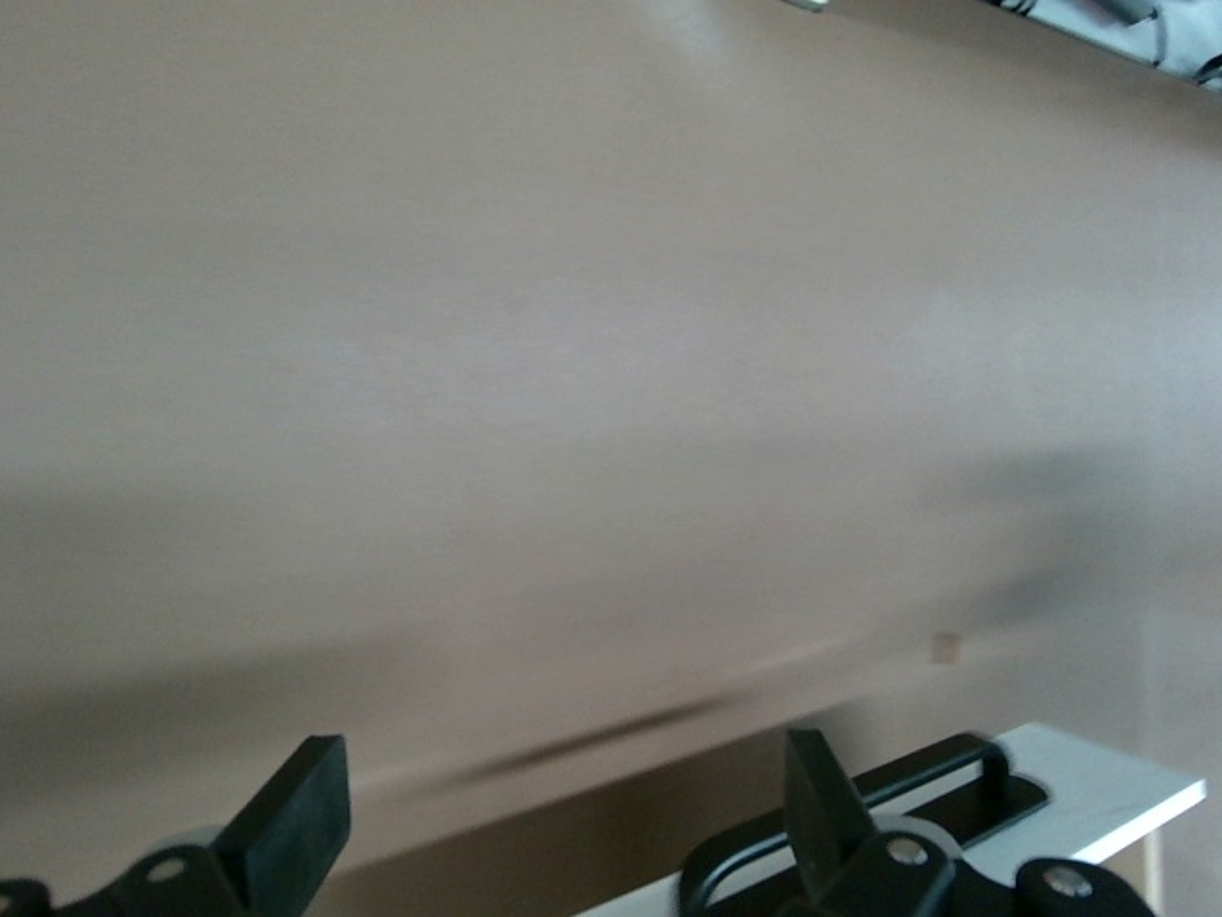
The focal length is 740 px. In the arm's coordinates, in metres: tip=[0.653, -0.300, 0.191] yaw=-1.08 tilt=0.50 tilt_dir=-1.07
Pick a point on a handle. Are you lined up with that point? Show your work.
Handle: at (917, 782)
Where the gripper would land: (387, 577)
Gap right in the picture ≈ 0.207 m
Gap up in the picture ≈ -0.099 m
Picture right, in the arm's axes = (cos(yaw), sin(yaw)) = (cos(-1.08), sin(-1.08)) = (0.471, -0.882)
Picture up, in the arm's axes = (-sin(yaw), cos(yaw)) = (0.882, 0.471)
Move = gap right * picture right + gap up * picture up = 0.207 * (0.471, -0.882) + (-0.099) * (0.882, 0.471) = (0.010, -0.229) m
Target = tip + move = (0.653, -0.300) + (0.010, -0.229) = (0.663, -0.529) m
Distance to move = sqrt(0.010^2 + (-0.229)^2) = 0.229 m
Lined up (within 0.02 m)? 0.229 >= 0.02, so no
